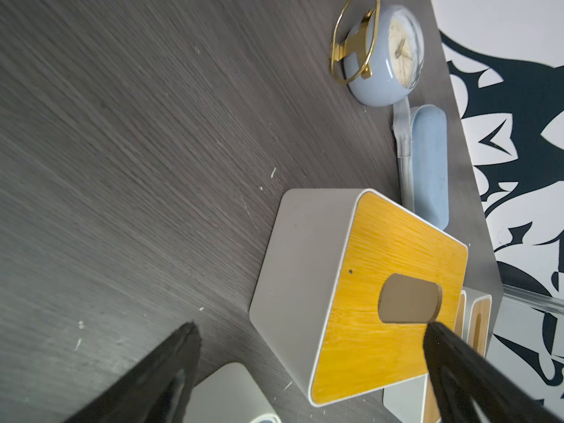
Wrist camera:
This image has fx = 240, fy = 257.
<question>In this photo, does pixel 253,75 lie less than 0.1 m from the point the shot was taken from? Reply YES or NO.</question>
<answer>NO</answer>
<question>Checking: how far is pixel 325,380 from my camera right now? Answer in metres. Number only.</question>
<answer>0.146</answer>
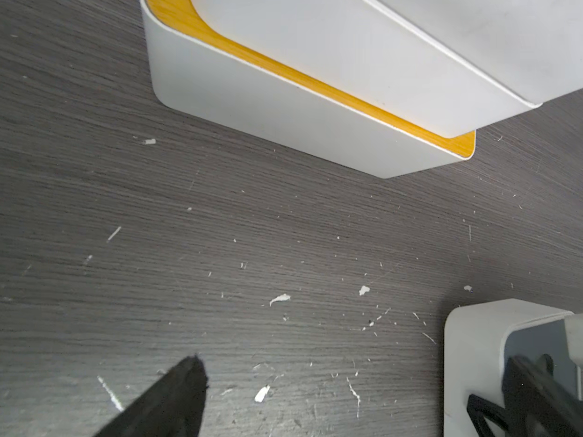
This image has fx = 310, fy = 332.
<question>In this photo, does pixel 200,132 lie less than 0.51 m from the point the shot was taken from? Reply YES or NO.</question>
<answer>YES</answer>
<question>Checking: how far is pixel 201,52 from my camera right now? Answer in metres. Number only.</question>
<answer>0.149</answer>
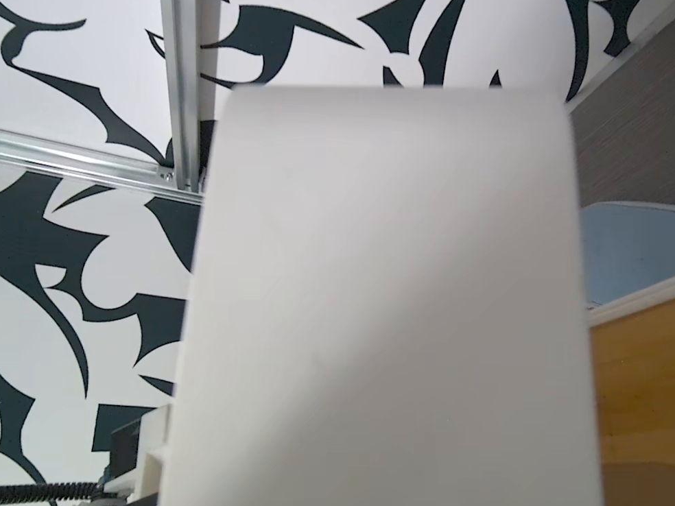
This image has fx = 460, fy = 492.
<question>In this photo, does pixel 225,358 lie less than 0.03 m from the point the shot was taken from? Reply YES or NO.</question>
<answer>NO</answer>
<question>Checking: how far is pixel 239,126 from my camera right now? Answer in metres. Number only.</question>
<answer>0.074</answer>
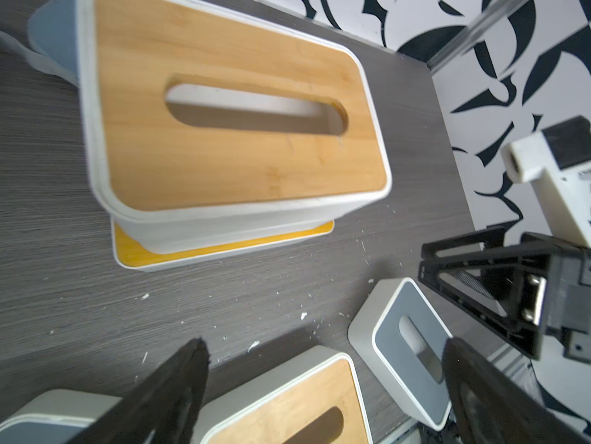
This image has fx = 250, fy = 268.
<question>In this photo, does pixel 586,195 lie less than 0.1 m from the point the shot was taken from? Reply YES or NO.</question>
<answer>NO</answer>
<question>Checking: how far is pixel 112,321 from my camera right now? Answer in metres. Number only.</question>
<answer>0.277</answer>
